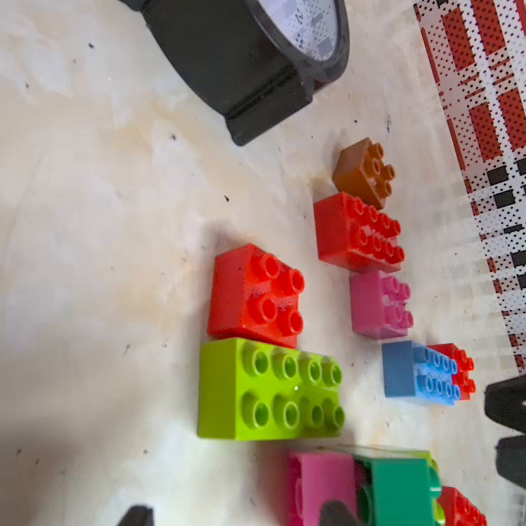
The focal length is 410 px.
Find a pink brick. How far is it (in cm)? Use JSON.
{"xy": [379, 294], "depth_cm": 22.9}
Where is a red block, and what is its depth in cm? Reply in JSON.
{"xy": [258, 286], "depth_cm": 15.4}
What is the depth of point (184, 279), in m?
0.153
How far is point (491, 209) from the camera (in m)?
0.558
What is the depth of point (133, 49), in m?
0.154
